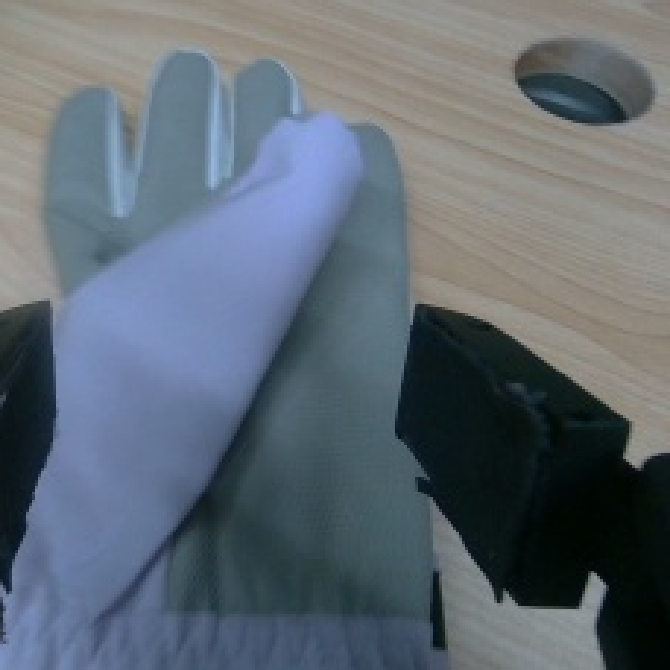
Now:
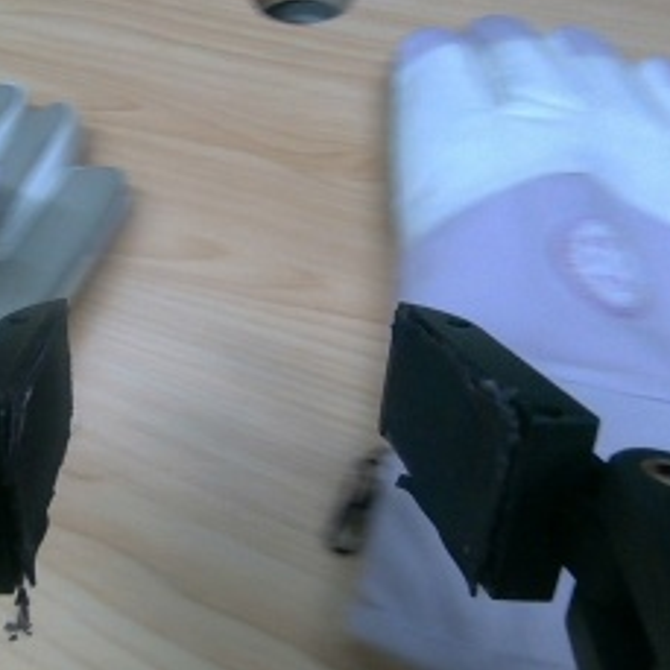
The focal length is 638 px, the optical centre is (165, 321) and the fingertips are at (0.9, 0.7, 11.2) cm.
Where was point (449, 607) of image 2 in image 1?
out of view
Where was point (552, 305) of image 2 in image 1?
out of view
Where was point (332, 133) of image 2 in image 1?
[664, 302]
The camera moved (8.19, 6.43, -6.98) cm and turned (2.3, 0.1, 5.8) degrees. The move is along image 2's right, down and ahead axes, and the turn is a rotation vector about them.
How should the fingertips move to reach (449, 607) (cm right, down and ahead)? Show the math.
Match in image 1: out of view, so can't triangulate
Estimated depth ~ 14.3 cm
Right of the camera = (x - centre x) * depth / focal length = (449 - 165) * 14.3 / 638 = 6.4 cm
Down from the camera = (y - centre y) * depth / focal length = (607 - 321) * 14.3 / 638 = 6.4 cm
Offset = (right, down, depth) - fingertips = (6.4, 6.4, 14.3) - (0.9, 0.7, 11.2) = (5.5, 5.7, 3.1) cm
Is that point where the fingertips would close? no
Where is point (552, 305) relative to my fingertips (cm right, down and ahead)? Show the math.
Match in image 1: out of view, so can't triangulate
Estimated depth ~ 17.1 cm
Right of the camera = (x - centre x) * depth / focal length = (552 - 165) * 17.1 / 638 = 10.4 cm
Down from the camera = (y - centre y) * depth / focal length = (305 - 321) * 17.1 / 638 = -0.4 cm
Offset = (right, down, depth) - fingertips = (10.4, -0.4, 17.1) - (0.9, 0.7, 11.2) = (9.5, -1.1, 5.9) cm
Is that point where the fingertips would close? no
